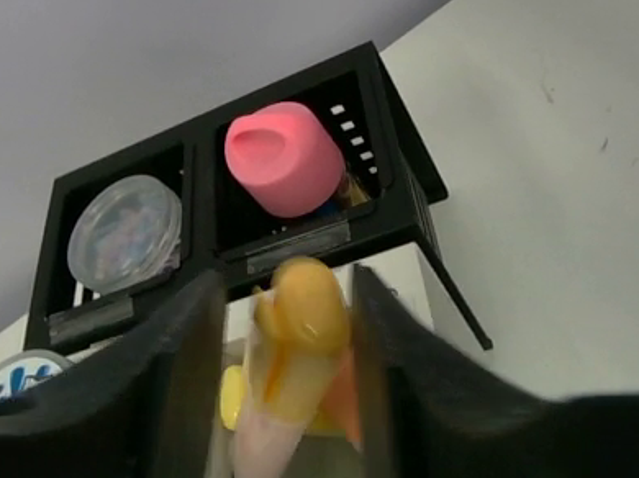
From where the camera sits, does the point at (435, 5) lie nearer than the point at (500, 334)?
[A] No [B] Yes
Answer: A
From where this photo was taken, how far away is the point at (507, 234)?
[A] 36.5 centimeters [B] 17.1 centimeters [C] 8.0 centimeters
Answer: A
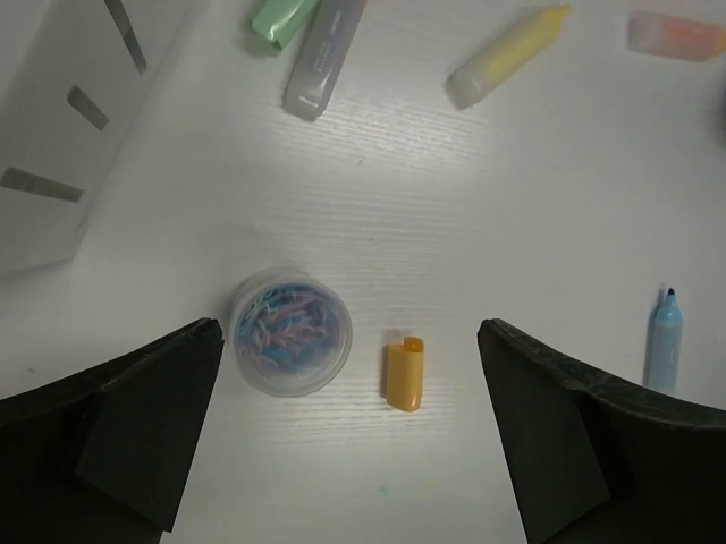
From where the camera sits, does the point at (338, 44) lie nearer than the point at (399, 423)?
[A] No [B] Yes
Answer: B
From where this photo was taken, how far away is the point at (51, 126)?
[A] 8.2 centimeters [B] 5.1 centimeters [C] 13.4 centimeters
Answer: C
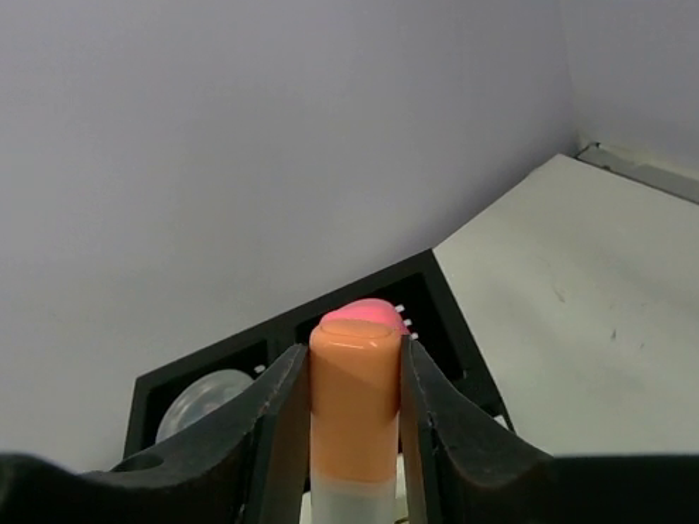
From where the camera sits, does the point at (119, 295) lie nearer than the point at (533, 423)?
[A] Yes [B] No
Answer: B
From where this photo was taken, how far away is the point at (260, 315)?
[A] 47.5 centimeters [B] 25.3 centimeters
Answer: A
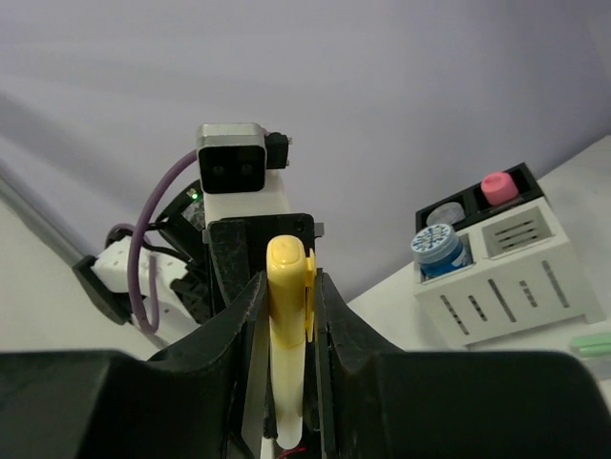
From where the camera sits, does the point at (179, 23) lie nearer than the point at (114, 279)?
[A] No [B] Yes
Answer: A
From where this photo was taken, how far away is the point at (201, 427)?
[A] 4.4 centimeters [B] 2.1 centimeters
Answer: A
